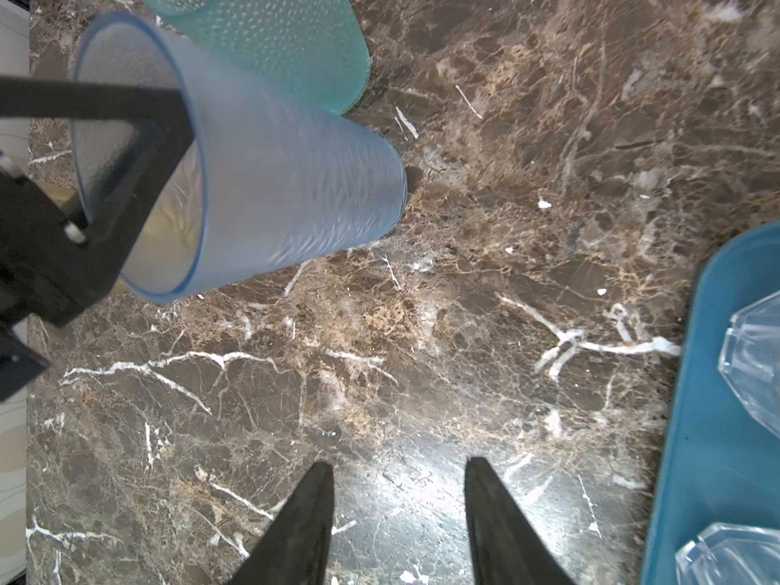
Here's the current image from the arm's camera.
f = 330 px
Will the fingertips go beyond the blue tray at (733, 476) if the gripper is pushed forward 0.019 metres?
a. Yes b. No
b.
Would moving right or moving left take the gripper away from the frosted tumbler at (294, 41)?
a. left b. right
b.
Taking the blue tray at (733, 476) as the starting point, is the frosted tumbler at (294, 41) up or down in the frame?
a. up b. down
a.
What horizontal direction, left or right, takes the blue tray at (733, 476) to the frosted tumbler at (294, 41) in this picture?
a. left b. right
a.
do the fingertips overshoot the frosted tumbler at (294, 41) when the gripper goes 0.09 metres forward?
a. Yes b. No
b.
